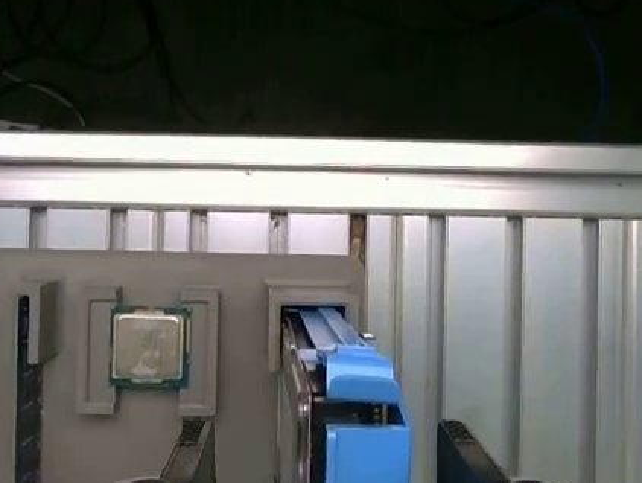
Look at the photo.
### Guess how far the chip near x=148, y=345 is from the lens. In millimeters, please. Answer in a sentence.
Measured from the camera, the chip near x=148, y=345 is 276 mm away.

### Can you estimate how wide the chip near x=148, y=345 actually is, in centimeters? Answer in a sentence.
The chip near x=148, y=345 has a width of 3.6 cm.

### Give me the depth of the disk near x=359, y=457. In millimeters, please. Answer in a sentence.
The estimated depth of the disk near x=359, y=457 from the camera is 140 mm.

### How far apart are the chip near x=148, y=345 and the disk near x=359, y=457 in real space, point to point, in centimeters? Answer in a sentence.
The direct distance between the chip near x=148, y=345 and the disk near x=359, y=457 works out to 15.9 cm.

